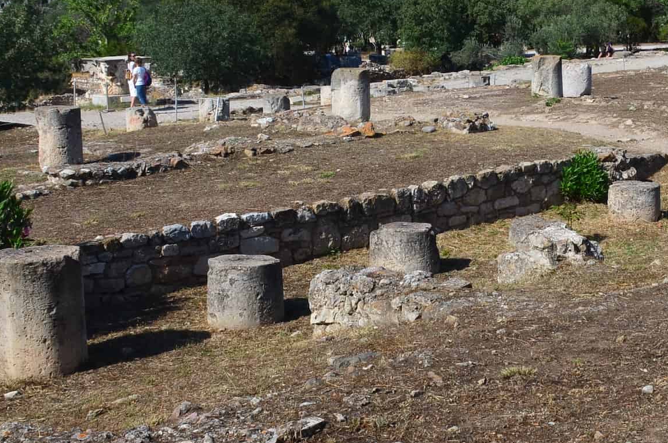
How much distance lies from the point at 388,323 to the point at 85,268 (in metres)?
3.30

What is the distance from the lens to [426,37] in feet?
135

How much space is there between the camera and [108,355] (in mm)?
9366

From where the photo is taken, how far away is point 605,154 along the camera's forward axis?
15.2 m

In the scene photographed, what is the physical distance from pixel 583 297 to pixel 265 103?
1715 cm

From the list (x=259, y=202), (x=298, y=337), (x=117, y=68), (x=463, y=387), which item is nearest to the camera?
(x=463, y=387)

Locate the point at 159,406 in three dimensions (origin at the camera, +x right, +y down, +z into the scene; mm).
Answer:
(-1154, 1237, 7620)

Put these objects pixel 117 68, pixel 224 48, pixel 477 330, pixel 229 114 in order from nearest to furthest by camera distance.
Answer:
pixel 477 330 < pixel 229 114 < pixel 224 48 < pixel 117 68

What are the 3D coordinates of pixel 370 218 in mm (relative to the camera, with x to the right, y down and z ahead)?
(436, -43, 12713)

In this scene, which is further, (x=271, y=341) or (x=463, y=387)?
(x=271, y=341)

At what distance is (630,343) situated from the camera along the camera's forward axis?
719cm

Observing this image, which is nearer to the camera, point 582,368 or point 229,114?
point 582,368

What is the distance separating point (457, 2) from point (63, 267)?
34.1 metres

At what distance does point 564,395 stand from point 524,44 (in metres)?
36.5

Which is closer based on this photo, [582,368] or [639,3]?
[582,368]

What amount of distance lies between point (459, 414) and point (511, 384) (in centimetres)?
55

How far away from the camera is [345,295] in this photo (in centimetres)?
951

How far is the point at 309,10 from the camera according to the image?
44.5 metres

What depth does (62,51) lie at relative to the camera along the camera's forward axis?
99.0ft

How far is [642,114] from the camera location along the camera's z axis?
1982 cm

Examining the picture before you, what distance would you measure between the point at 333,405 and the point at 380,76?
108 ft

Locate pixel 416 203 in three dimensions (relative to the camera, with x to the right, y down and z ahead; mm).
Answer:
(1001, -217, 13098)

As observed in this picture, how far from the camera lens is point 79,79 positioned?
141 feet
